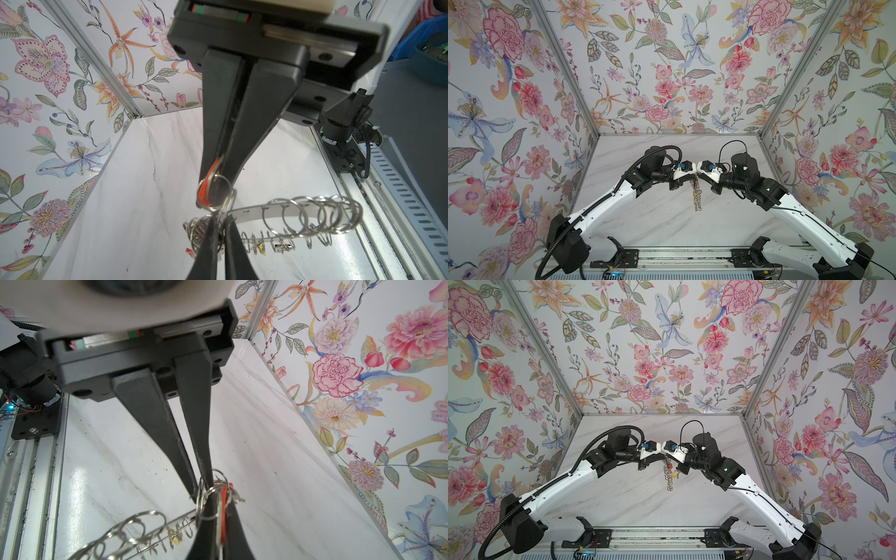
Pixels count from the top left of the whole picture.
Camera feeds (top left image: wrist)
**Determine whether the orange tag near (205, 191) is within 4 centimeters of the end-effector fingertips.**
yes

